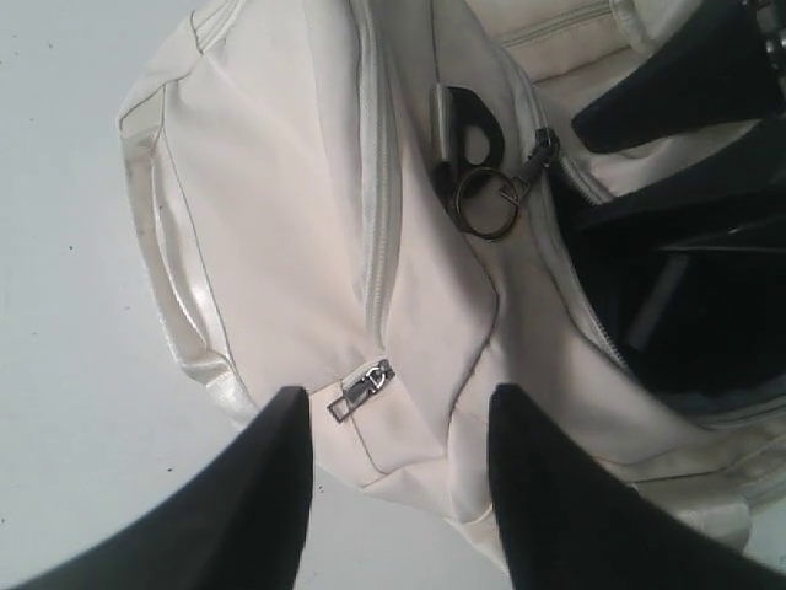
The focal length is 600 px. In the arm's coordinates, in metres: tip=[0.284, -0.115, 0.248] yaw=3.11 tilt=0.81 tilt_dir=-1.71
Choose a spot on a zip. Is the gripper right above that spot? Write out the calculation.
Zip: at (375, 377)
Going straight down, the gripper lands at: (341, 510)
Error right in the picture ~ 0.010 m
Error up in the picture ~ 0.055 m
Picture right, in the arm's axes = (cos(yaw), sin(yaw)) = (cos(3.11), sin(3.11)) = (-1.000, 0.032)
Picture up, in the arm's axes = (-sin(yaw), cos(yaw)) = (-0.032, -1.000)
Move = error right * picture right + error up * picture up = 0.010 * (-1.000, 0.032) + 0.055 * (-0.032, -1.000) = (-0.012, -0.055) m
Goal = tip + move = (0.284, -0.115) + (-0.012, -0.055) = (0.272, -0.170) m
Length of the move = sqrt((-0.012)**2 + (-0.055)**2) = 0.056 m
Lined up (within 0.02 m)? 0.056 >= 0.02, so no
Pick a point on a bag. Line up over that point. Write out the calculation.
Bag: at (312, 257)
Going straight down, the gripper lands at: (341, 510)
Error right in the picture ~ -0.024 m
Error up in the picture ~ 0.111 m
Picture right, in the arm's axes = (cos(yaw), sin(yaw)) = (cos(3.11), sin(3.11)) = (-1.000, 0.032)
Picture up, in the arm's axes = (-sin(yaw), cos(yaw)) = (-0.032, -1.000)
Move = error right * picture right + error up * picture up = -0.024 * (-1.000, 0.032) + 0.111 * (-0.032, -1.000) = (0.020, -0.112) m
Goal = tip + move = (0.284, -0.115) + (0.020, -0.112) = (0.304, -0.227) m
Length of the move = sqrt(0.020**2 + (-0.112)**2) = 0.114 m
Lined up before the move (within 0.02 m)? 0.114 >= 0.02, so no
